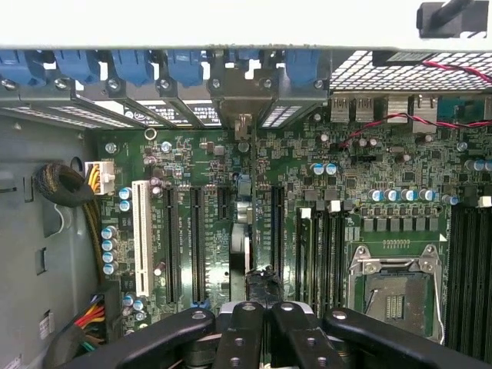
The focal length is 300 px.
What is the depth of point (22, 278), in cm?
15.9
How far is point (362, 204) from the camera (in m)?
0.236
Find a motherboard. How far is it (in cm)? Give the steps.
Location: (334, 214)
Edge pixels: (102, 216), (451, 227)
Span in the image = √((451 - 102)² + (227 - 216)²) = 349 px
True span ≈ 27.5 cm
Distance = focal length · true span / span in the image = 300 · 27.5 / 349 = 23.6 cm
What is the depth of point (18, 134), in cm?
15.5
